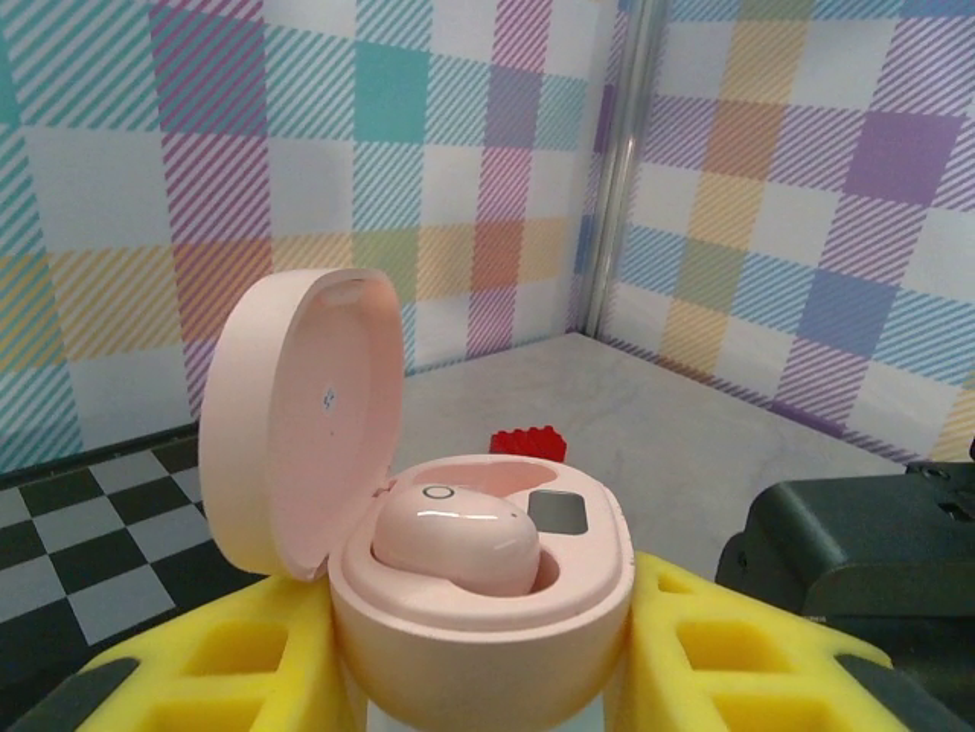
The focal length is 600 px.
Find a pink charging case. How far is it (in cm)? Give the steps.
Position in the image: (302, 400)
Edges: (221, 336), (593, 695)
Apparent span = √((593 − 221)² + (695 − 336)²) = 517 px
Real span ≈ 5.8 cm
Distance = focal length × real span / apparent span = 600 × 5.8 / 517 = 6.7 cm
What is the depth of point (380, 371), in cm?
10.3
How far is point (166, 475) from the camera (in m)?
0.41
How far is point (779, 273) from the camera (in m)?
0.75
